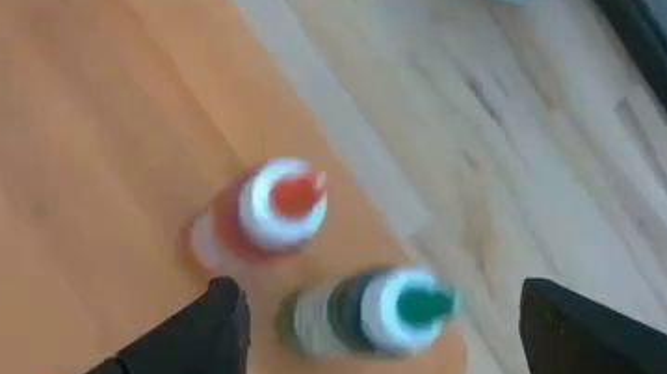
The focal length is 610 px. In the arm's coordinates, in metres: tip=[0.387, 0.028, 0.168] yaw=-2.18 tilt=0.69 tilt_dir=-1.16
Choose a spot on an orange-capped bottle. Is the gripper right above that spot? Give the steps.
Orange-capped bottle: at (262, 213)
Where the gripper would land: (191, 319)
Offset right in the image ≈ 0.004 m
Offset up in the image ≈ 0.032 m
Image right, in the arm's axes = (cos(yaw), sin(yaw)) = (cos(-2.18), sin(-2.18)) = (-0.572, -0.820)
Image up, in the arm's axes = (-sin(yaw), cos(yaw)) = (0.820, -0.572)
Move = offset right × image right + offset up × image up = 0.004 × (-0.572, -0.820) + 0.032 × (0.820, -0.572) = (0.024, -0.022) m
Goal = tip + move = (0.387, 0.028) + (0.024, -0.022) = (0.411, 0.006) m
Distance to move = √(0.024² + (-0.022)²) = 0.033 m
Lined up (within 0.02 m)? 0.033 ≥ 0.02, so no
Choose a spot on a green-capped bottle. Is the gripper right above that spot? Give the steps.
Green-capped bottle: at (374, 315)
Where the gripper would land: (191, 319)
Offset right in the image ≈ 0.047 m
Offset up in the image ≈ 0.000 m
Image right, in the arm's axes = (cos(yaw), sin(yaw)) = (cos(-2.18), sin(-2.18)) = (-0.572, -0.820)
Image up, in the arm's axes = (-sin(yaw), cos(yaw)) = (0.820, -0.572)
Move = offset right × image right + offset up × image up = 0.047 × (-0.572, -0.820) + 0.000 × (0.820, -0.572) = (-0.027, -0.039) m
Goal = tip + move = (0.387, 0.028) + (-0.027, -0.039) = (0.360, -0.011) m
Distance to move = √((-0.027)² + (-0.039)²) = 0.047 m
Lined up (within 0.02 m)? 0.047 ≥ 0.02, so no
